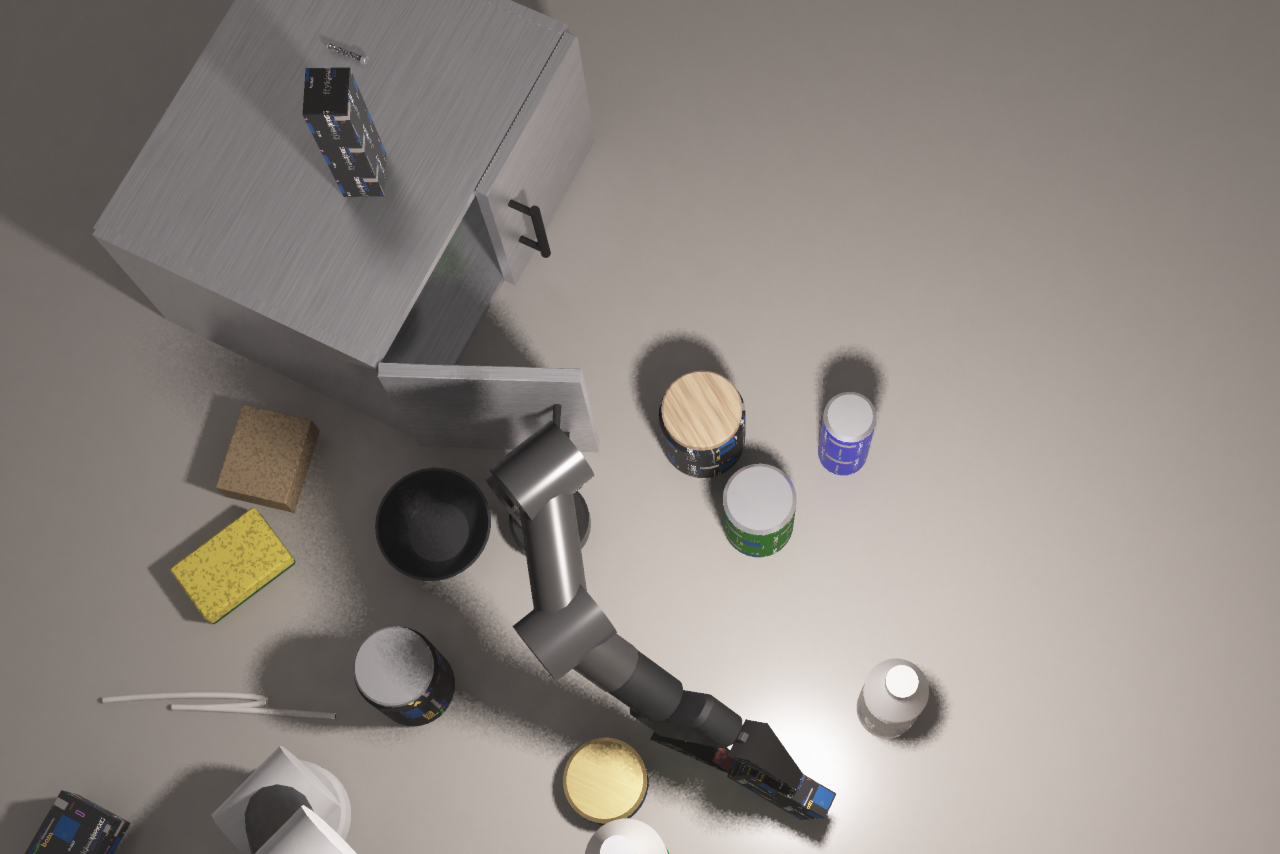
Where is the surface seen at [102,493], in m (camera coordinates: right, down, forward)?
(-0.585, 0.072, 1.940)

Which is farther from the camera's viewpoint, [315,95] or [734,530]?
[734,530]

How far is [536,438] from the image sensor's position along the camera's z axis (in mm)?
1584

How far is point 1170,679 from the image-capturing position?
1.823m

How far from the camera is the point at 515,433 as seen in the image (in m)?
1.868

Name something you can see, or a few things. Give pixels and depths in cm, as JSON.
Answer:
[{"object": "sponge", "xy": [232, 566], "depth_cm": 187.8}, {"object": "bolt", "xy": [348, 53], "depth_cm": 180.0}]

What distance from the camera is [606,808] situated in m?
1.780

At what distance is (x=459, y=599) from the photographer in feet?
6.185

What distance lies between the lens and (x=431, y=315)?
196.8 cm

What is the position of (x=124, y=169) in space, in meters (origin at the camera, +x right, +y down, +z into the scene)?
(-0.593, -0.296, 2.052)

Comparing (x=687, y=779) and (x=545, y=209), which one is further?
(x=545, y=209)

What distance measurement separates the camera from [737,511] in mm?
1784

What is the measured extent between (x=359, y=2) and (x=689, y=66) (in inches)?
16.30

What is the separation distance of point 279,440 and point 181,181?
0.297 meters

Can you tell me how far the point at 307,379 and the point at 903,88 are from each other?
74.7cm

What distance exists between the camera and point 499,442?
190.3 cm

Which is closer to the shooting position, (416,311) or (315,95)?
(315,95)

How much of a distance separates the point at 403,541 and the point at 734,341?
419mm
